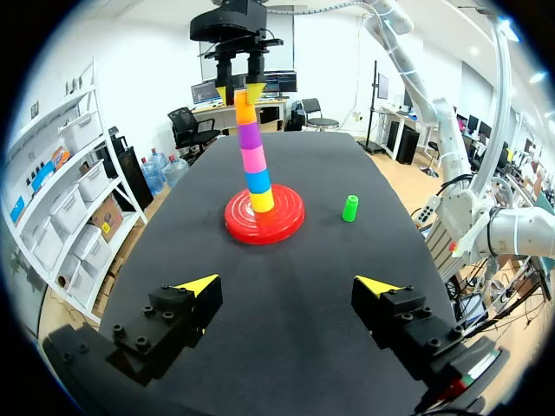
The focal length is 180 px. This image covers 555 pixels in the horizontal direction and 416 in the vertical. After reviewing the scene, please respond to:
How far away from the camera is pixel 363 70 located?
237.5cm

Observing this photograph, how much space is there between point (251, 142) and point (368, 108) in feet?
11.778

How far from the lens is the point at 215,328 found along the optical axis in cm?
21.5

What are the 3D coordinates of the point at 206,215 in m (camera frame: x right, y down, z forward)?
(-0.189, 0.008, 0.407)

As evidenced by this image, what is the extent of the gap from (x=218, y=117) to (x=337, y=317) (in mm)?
3566

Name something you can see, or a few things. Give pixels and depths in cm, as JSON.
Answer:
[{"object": "green cylinder", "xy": [349, 209], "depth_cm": 35.8}]

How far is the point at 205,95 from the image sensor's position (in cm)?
249.0

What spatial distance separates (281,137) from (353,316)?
0.759 m

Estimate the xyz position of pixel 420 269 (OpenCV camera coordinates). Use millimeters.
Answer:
(256, 111, 267)

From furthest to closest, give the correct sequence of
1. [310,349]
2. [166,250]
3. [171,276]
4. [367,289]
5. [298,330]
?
[166,250] → [171,276] → [298,330] → [310,349] → [367,289]

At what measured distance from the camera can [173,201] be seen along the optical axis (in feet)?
1.492

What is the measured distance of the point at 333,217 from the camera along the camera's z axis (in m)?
0.388

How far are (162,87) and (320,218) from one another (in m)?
2.957

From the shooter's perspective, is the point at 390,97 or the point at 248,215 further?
the point at 390,97

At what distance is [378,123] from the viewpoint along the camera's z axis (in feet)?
9.066

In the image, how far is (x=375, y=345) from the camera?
0.184m

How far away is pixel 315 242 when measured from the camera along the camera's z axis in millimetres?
340

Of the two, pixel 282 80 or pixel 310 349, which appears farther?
pixel 282 80
